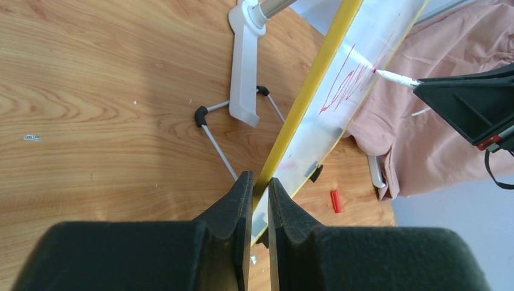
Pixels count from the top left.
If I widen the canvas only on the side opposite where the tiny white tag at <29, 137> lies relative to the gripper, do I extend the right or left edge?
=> Right.
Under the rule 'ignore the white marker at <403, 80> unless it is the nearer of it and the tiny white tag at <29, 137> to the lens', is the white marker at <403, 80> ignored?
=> Yes.
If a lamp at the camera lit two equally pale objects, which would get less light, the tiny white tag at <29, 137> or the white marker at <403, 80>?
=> The white marker.
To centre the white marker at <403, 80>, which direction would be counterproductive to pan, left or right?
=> Left.
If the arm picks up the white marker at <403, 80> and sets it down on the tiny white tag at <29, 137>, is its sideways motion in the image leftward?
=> Yes.
